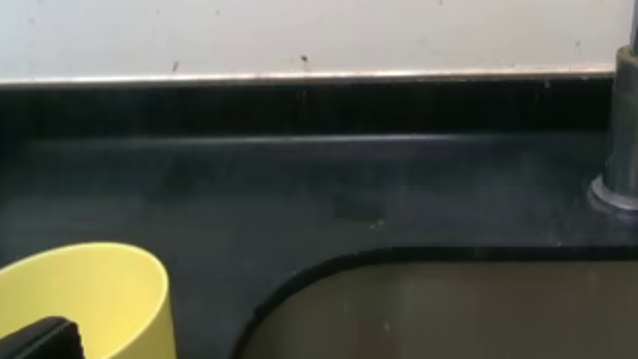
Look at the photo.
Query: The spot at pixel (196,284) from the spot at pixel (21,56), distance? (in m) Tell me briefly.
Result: Around 0.261 metres, point to point.
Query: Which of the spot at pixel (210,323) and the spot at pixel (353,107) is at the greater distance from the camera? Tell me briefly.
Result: Farther: the spot at pixel (353,107)
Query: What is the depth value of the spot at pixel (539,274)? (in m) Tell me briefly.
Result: About 0.367 metres.
